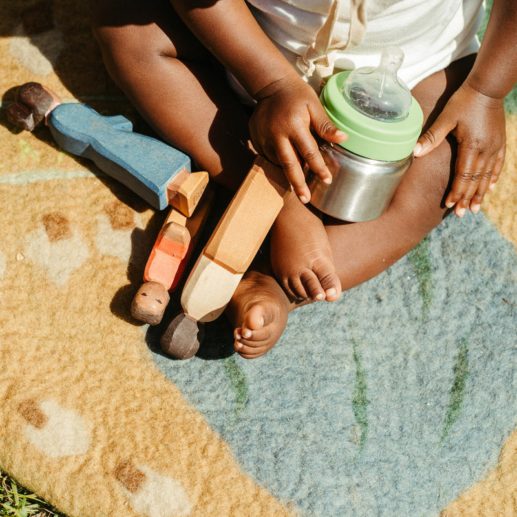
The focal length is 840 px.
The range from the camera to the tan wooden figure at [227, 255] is fifty-six centimetres.
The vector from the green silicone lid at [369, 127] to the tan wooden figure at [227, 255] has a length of thirteen centimetres.
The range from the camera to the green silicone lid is fifty-four centimetres.
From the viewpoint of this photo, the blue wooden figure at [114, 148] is sixty-one centimetres away.
